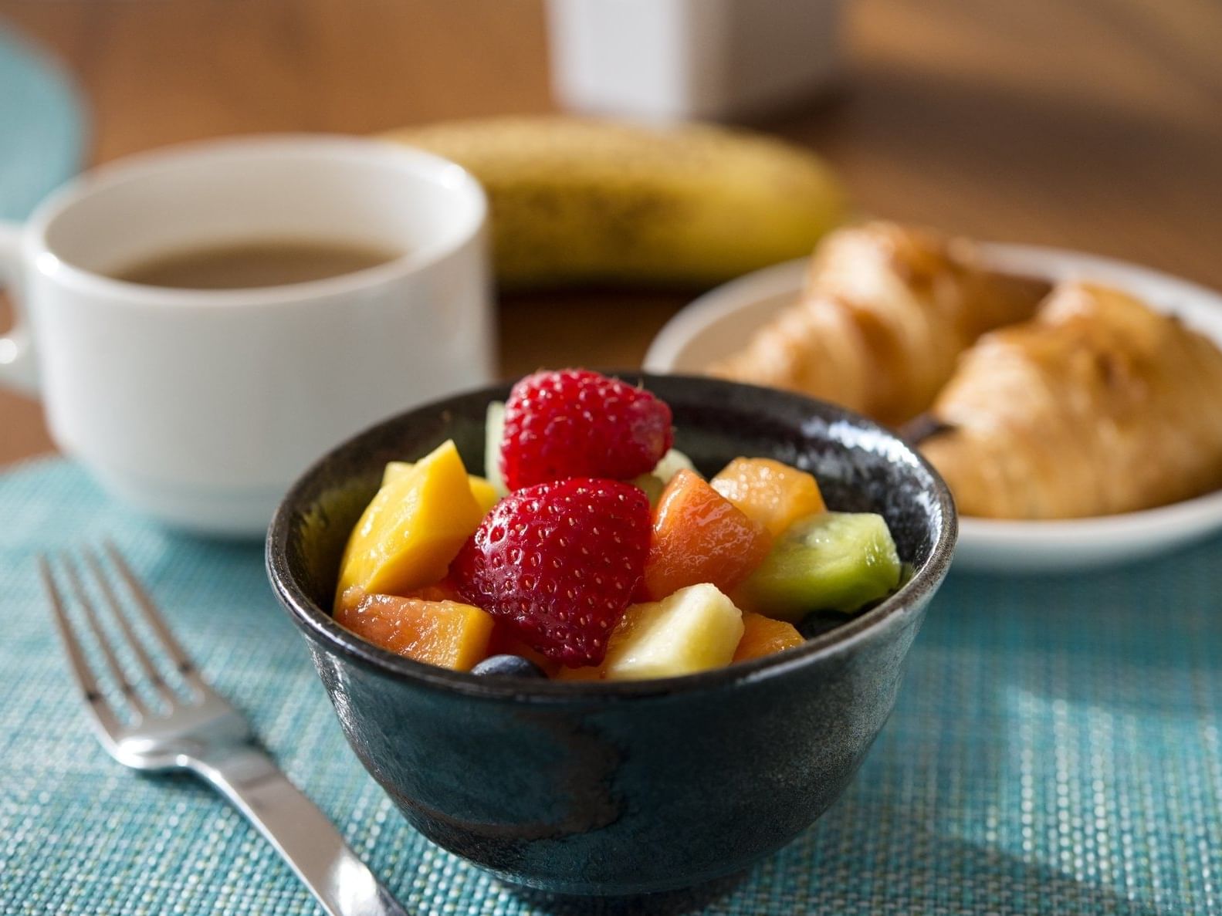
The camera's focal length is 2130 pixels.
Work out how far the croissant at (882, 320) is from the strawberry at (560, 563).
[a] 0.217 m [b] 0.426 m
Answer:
a
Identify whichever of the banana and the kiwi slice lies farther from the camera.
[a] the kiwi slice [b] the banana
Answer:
b
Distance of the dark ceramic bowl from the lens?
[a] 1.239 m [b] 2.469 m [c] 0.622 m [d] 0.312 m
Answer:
d
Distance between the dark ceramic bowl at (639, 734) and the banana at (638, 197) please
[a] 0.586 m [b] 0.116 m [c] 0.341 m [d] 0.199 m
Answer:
c
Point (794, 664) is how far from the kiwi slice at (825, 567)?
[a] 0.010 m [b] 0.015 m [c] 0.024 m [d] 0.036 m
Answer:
d
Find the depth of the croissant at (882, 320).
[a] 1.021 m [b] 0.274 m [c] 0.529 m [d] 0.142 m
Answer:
c
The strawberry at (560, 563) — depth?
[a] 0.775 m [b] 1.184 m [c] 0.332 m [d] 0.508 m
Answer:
c
